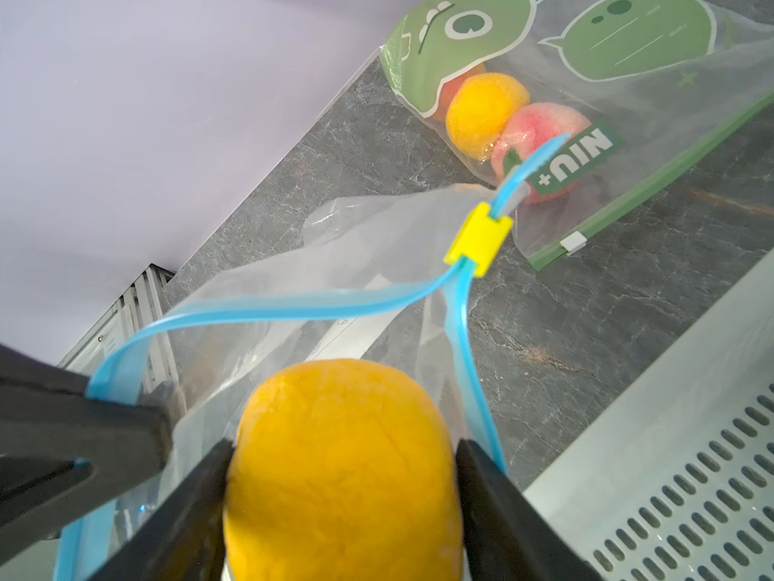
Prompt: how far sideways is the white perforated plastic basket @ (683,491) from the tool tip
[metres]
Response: Seen from the wrist camera, the white perforated plastic basket is offset from the fingertips by 0.208 m right.

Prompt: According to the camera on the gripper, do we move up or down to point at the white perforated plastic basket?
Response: To line up on the white perforated plastic basket, the camera view shows the gripper should go down.

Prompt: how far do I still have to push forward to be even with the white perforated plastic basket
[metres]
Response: The approach depth from the fingertips to the white perforated plastic basket is about 0.068 m.

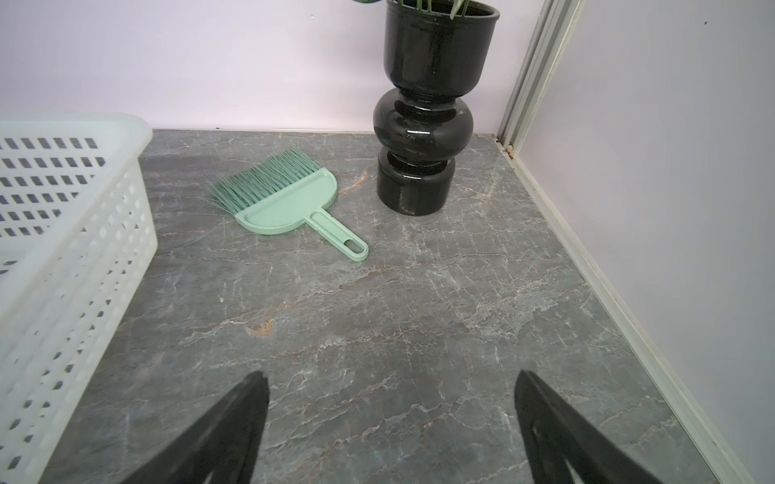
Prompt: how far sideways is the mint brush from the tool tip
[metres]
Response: Seen from the wrist camera, the mint brush is offset from the fingertips by 0.129 m left.

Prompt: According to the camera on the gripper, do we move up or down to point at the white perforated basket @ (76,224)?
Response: To line up on the white perforated basket, the camera view shows the gripper should go up.

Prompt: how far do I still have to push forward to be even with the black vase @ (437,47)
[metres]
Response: The approach depth from the fingertips to the black vase is about 0.179 m.

